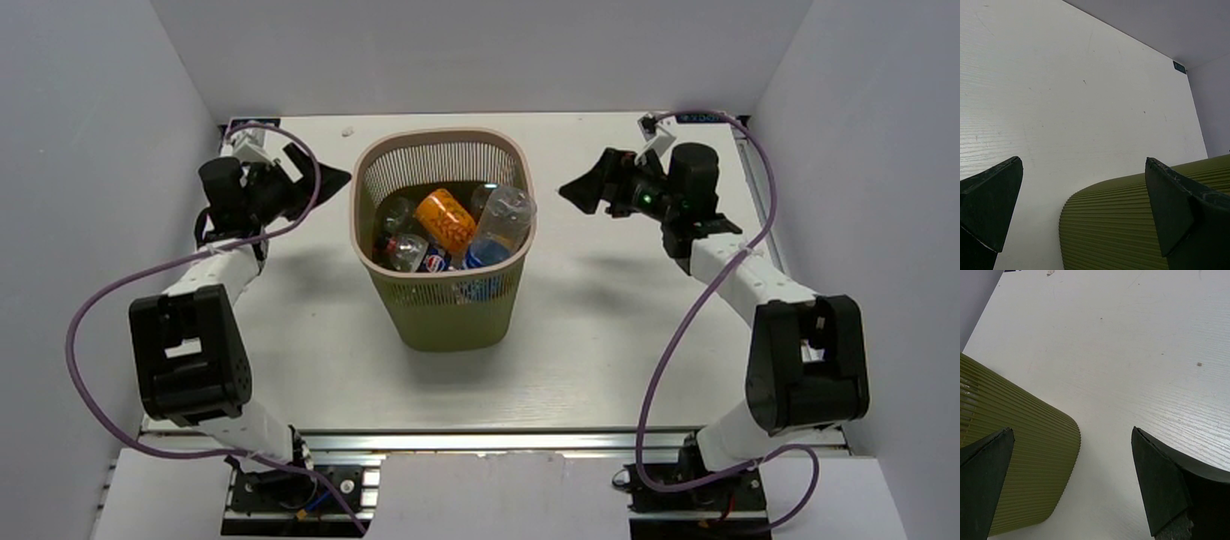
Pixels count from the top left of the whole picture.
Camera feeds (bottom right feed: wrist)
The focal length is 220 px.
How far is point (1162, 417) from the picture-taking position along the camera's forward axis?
1.017ft

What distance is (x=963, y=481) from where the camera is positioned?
0.268 feet

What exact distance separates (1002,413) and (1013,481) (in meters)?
0.090

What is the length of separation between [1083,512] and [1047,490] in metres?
0.063

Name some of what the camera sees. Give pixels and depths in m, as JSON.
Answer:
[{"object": "bin wall", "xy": [1034, 438], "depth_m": 0.273}]

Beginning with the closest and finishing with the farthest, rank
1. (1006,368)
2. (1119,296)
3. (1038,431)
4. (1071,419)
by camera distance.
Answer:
(1038,431) → (1071,419) → (1119,296) → (1006,368)

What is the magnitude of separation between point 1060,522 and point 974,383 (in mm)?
251

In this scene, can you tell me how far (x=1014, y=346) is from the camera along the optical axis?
0.553 m

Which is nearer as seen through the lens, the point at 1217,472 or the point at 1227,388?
the point at 1217,472

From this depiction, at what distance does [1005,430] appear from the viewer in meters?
0.132

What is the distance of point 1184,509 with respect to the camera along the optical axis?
77mm

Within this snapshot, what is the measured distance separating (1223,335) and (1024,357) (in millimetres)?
402

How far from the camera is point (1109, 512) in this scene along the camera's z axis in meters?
0.305

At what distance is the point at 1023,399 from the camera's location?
10.24 inches

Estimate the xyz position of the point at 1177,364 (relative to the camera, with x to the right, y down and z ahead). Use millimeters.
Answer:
(118, -58, 323)

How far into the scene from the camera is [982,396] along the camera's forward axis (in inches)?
8.16

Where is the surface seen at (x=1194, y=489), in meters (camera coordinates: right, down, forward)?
(0.032, 0.027, 0.071)

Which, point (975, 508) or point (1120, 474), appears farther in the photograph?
point (1120, 474)
